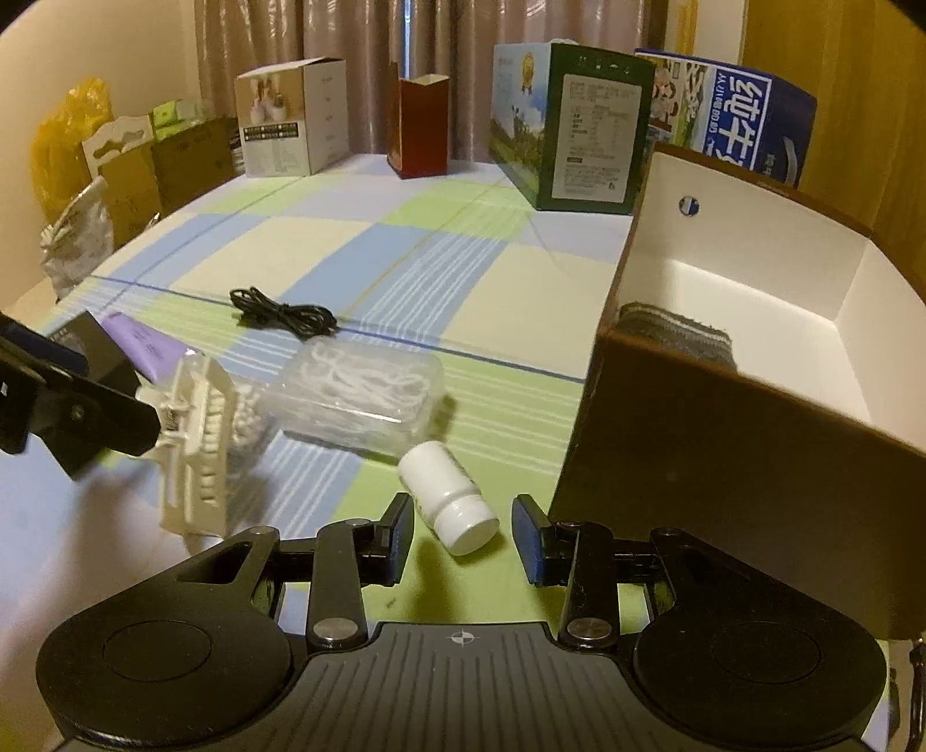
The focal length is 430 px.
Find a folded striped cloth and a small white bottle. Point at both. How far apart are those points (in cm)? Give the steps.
Folded striped cloth: pixel (677, 335), depth ≈ 24.9 cm
Small white bottle: pixel (448, 500), depth ≈ 17.1 cm
Gap in the image plane ≈ 16.4 cm
Depth gap = 24.9 − 17.1 = 7.8 cm
Distance = √(gap in the image plane² + depth gap²) = √(16.4² + 7.8²) = 18.2 cm
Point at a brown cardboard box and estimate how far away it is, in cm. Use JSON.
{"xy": [694, 463], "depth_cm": 10.7}
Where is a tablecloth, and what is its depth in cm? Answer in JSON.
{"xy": [404, 271], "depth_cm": 34.9}
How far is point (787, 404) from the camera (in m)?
0.082
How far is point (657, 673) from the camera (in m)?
0.045
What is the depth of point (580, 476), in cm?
13.2
